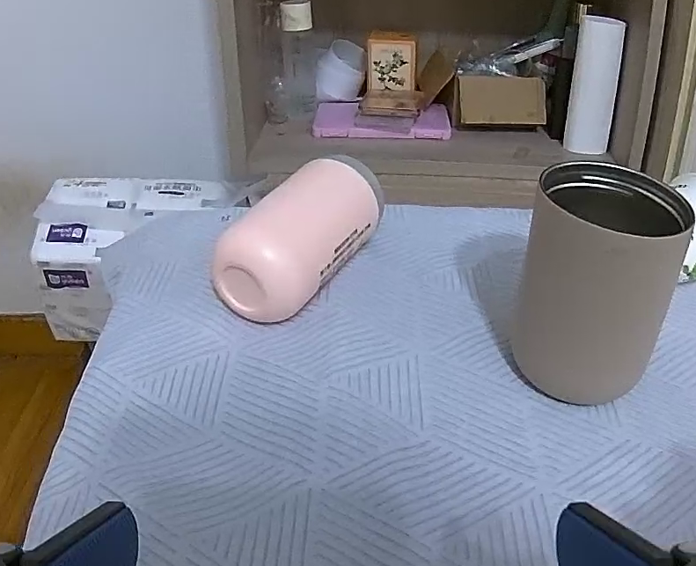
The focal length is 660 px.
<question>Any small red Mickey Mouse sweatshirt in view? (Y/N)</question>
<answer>N</answer>
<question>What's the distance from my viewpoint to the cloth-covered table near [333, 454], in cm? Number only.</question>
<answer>29.2</answer>
